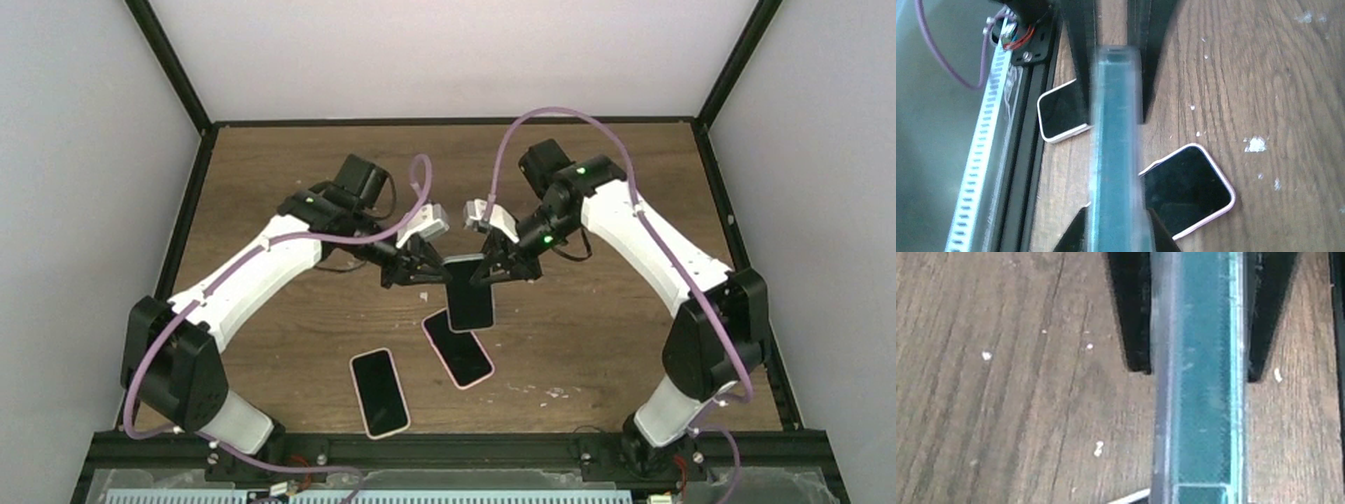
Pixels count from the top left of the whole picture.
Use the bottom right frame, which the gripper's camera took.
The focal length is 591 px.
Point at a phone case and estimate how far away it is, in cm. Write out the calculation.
Pixel: (1198, 385)
Opposite edges: (1153, 370), (1244, 370)
Apparent span = 1244 - 1153 = 91 px
Real span ~ 1.1 cm
Depth = focal length * real span / apparent span = 591 * 1.1 / 91 = 7.1 cm
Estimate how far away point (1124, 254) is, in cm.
10.0
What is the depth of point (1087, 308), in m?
0.353
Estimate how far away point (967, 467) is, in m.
0.286
